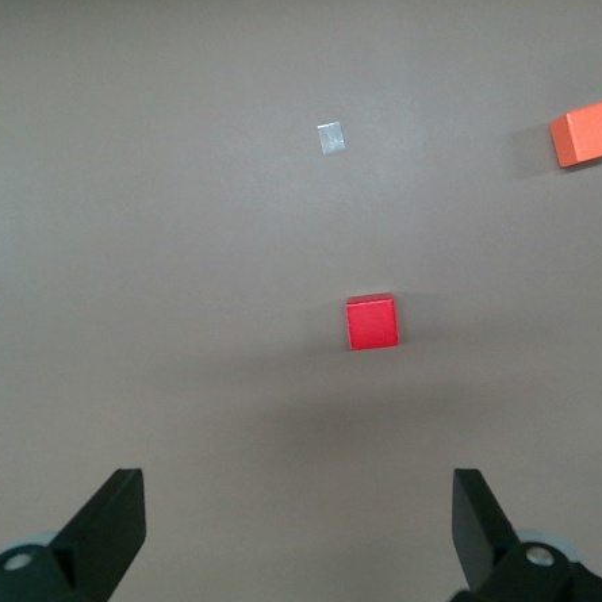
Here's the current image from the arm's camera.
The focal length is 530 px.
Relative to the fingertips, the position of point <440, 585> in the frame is lower.
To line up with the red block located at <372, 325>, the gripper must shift right.
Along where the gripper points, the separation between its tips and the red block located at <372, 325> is 14in.
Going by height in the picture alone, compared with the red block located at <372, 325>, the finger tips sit lower.
